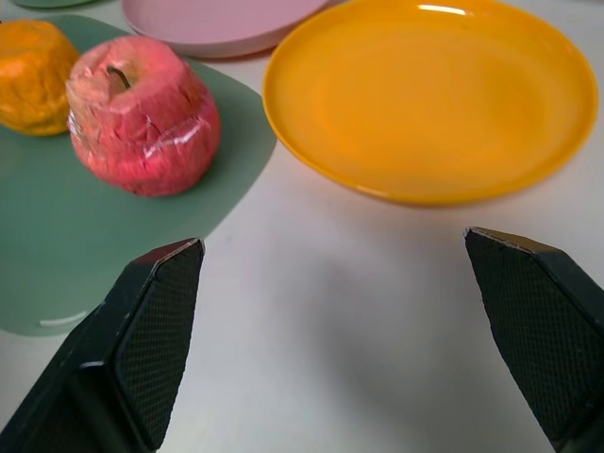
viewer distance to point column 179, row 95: 18cm
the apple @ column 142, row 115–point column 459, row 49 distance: 23cm
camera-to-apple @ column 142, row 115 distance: 17cm
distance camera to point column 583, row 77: 22cm
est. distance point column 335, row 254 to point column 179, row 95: 11cm
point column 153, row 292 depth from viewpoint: 7cm
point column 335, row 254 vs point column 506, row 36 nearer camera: point column 335, row 254
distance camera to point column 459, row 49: 27cm
